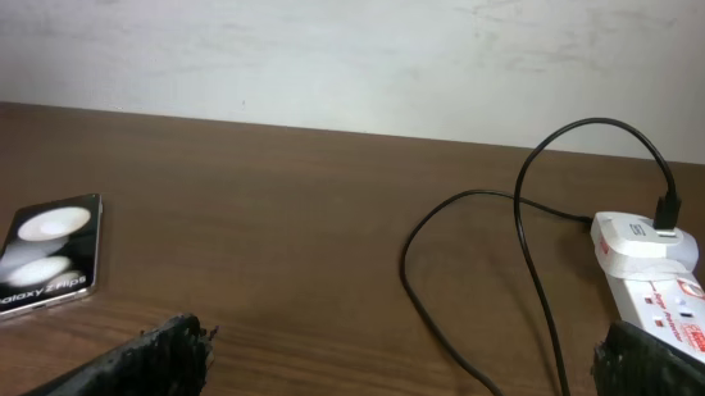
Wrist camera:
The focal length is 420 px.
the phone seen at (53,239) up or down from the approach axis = down
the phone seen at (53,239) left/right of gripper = left
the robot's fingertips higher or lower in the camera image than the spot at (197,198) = lower
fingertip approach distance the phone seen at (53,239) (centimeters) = 25.2
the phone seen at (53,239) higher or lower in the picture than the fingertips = higher
